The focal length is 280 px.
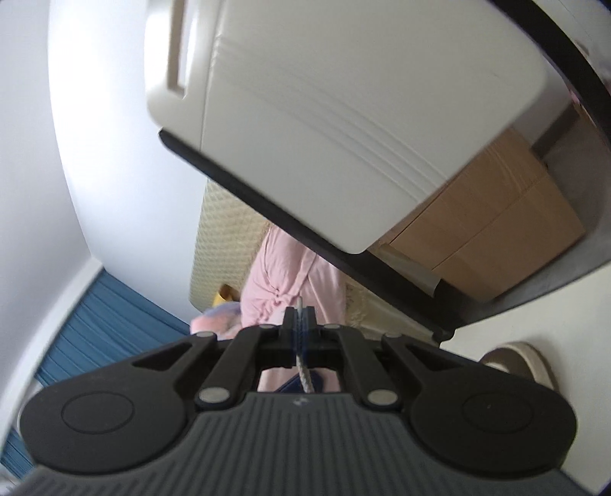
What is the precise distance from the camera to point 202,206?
134.5cm

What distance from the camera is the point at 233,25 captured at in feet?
0.599

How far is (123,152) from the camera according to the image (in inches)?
54.41

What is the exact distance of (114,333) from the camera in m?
2.625

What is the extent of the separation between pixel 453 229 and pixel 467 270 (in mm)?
147

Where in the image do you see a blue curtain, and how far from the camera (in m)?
(115, 321), 2.690 m

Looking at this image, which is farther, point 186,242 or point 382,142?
point 186,242

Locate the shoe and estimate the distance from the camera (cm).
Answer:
(527, 359), 17.5 cm

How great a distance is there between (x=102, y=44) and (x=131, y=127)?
51.4 cm

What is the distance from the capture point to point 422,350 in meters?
0.076

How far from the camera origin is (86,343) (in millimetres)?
2449

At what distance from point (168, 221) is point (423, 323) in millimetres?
1676

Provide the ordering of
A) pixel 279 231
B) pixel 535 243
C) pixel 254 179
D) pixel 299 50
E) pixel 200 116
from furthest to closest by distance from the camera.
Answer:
pixel 279 231 > pixel 535 243 > pixel 254 179 > pixel 200 116 > pixel 299 50

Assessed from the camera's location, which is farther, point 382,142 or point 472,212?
point 472,212

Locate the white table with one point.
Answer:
[554, 305]

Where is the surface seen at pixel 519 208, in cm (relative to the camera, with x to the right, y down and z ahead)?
(48.0, -8.2, 47.6)

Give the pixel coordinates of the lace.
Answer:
(306,378)

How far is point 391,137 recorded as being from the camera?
0.203 m

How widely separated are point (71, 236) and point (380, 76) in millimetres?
3221

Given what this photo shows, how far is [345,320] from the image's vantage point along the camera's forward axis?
655mm

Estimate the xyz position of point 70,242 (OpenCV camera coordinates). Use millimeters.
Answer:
(-2398, -34, 2308)
